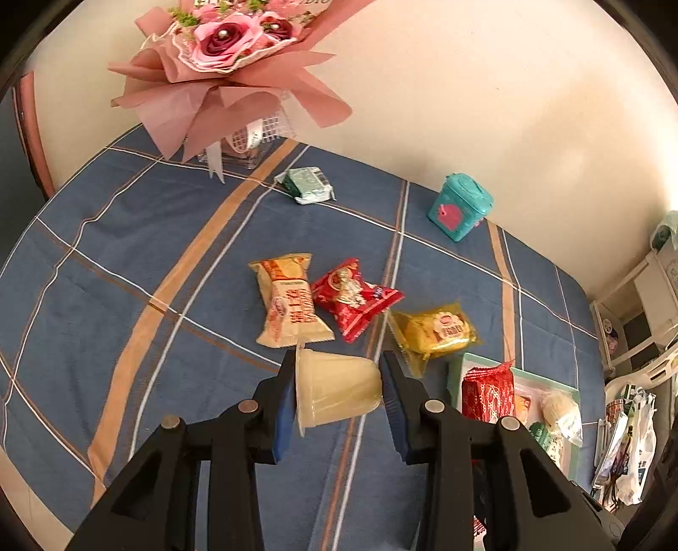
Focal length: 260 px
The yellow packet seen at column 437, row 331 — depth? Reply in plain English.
The depth is 0.239 meters.

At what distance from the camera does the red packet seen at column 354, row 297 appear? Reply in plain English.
The red packet seen at column 354, row 297 sits about 0.245 meters away.

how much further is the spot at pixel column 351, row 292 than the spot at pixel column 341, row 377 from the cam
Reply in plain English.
Roughly 0.137 meters.

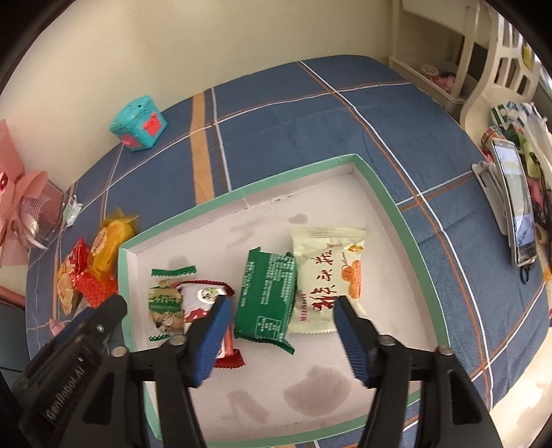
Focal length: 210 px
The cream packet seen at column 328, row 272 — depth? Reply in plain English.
The depth is 0.164 meters.

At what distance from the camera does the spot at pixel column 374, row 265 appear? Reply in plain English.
The spot at pixel column 374, row 265 sits about 0.177 meters away.

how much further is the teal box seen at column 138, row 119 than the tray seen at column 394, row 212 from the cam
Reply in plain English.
Roughly 0.086 meters.

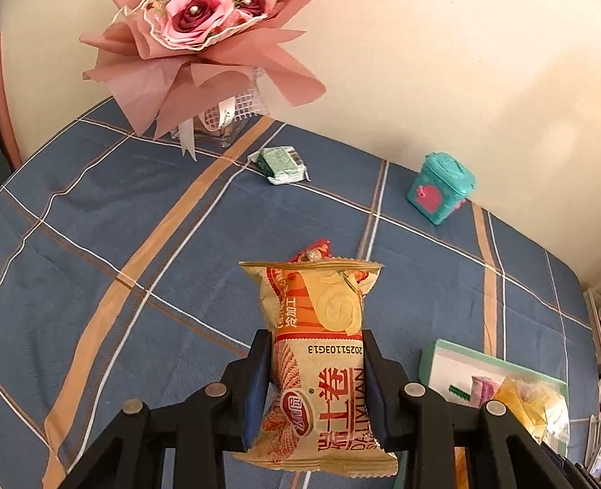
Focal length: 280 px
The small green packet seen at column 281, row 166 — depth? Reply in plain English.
The depth is 0.366 meters.

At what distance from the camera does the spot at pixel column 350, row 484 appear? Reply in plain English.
The spot at pixel column 350, row 484 sits about 0.173 meters away.

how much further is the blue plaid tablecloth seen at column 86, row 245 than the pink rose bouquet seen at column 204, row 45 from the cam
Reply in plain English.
Roughly 0.049 meters.

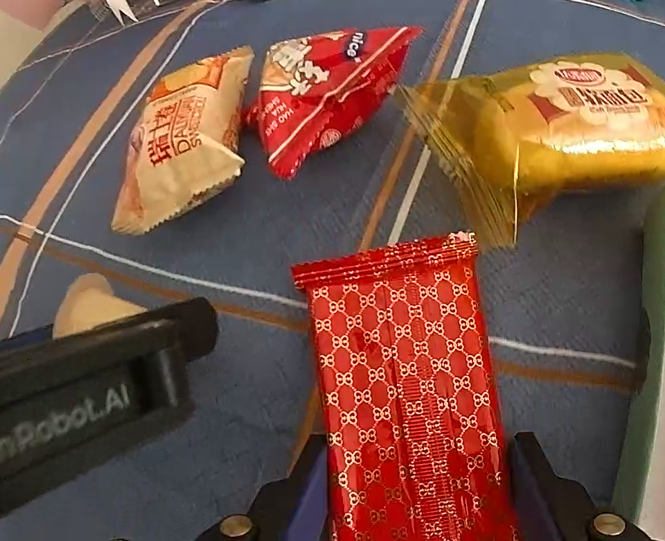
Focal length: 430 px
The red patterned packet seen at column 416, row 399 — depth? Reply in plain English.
The depth is 0.110 meters.

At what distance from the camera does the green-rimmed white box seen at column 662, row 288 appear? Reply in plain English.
The green-rimmed white box seen at column 662, row 288 sits about 0.094 meters away.

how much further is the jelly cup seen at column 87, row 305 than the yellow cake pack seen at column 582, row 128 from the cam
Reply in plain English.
Roughly 0.033 meters.

